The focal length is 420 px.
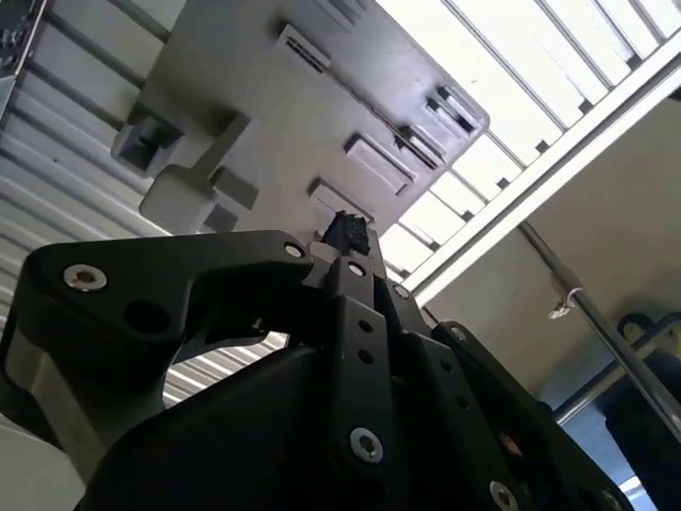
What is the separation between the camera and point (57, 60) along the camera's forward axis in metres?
0.30

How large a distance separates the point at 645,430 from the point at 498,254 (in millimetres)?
741

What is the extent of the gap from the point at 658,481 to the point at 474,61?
4.982 ft

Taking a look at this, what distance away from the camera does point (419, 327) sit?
111 mm

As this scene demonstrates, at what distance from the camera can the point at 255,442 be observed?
0.06m

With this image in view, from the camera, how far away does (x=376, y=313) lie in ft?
0.32

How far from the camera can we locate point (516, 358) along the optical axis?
1.60 m

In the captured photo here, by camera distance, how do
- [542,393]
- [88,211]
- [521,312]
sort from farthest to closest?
[542,393] > [521,312] > [88,211]

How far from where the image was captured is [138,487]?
1.98 inches

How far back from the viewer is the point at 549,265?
563 mm

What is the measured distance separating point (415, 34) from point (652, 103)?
0.19m

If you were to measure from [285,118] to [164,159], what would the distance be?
3.78 inches

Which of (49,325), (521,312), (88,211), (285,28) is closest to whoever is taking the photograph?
(49,325)

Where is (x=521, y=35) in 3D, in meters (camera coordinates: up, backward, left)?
(0.152, -0.290, -0.127)

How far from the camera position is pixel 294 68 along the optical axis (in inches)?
11.64

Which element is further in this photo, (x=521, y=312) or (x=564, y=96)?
(x=521, y=312)

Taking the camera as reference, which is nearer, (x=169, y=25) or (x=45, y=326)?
(x=45, y=326)

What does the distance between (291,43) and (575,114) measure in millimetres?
219

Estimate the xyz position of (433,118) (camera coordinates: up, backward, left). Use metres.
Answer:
(0.101, -0.312, -0.070)

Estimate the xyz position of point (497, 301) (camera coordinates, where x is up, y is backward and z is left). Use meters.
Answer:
(-0.163, -1.446, -0.544)

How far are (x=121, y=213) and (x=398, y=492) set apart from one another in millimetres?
366

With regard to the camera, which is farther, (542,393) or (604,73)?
(542,393)

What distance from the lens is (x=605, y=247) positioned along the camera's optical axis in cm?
132.8
